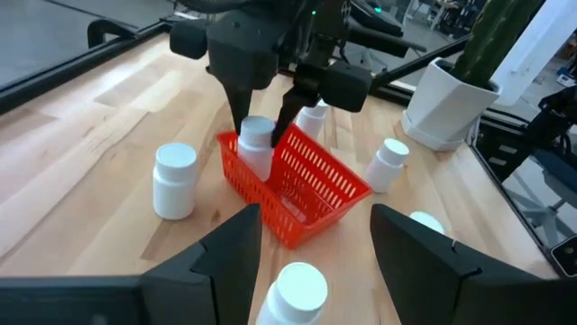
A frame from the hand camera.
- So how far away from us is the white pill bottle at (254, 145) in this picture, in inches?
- Approx. 12.0 in.
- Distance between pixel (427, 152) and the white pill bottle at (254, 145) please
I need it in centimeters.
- Approx. 39.4 cm.
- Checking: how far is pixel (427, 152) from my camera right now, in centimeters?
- Approx. 55.9 cm.
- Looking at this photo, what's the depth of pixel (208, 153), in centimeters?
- Approx. 38.6 cm.
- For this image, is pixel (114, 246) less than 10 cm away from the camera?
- Nope.
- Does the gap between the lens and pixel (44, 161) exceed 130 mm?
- Yep.
